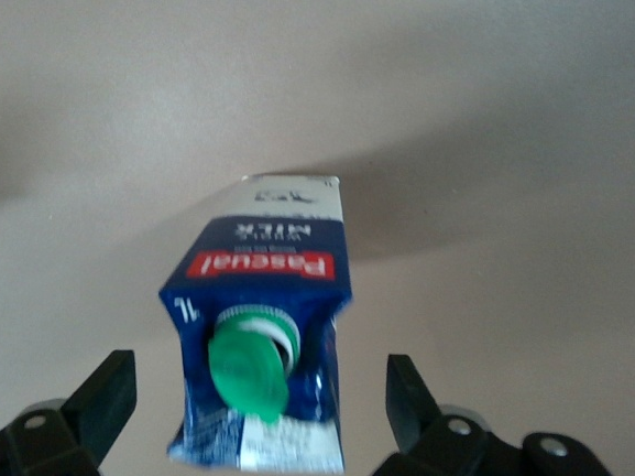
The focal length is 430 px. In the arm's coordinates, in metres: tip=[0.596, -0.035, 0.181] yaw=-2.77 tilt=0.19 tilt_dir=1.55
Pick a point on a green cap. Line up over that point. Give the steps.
Green cap: at (249, 368)
Where the gripper would land: (261, 377)
Gap right in the picture ≈ 0.000 m
Gap up in the picture ≈ 0.019 m
Picture right, in the arm's axes = (cos(yaw), sin(yaw)) = (cos(-2.77), sin(-2.77)) = (-0.932, -0.363)
Picture up, in the arm's axes = (-sin(yaw), cos(yaw)) = (0.363, -0.932)
Move = gap right * picture right + gap up * picture up = 0.000 * (-0.932, -0.363) + 0.019 * (0.363, -0.932) = (0.007, -0.018) m
Goal = tip + move = (0.596, -0.035) + (0.007, -0.018) = (0.603, -0.053) m
Distance to move = sqrt(0.007^2 + (-0.018)^2) = 0.019 m
Lined up before moving (within 0.02 m)? 0.019 < 0.02, so yes
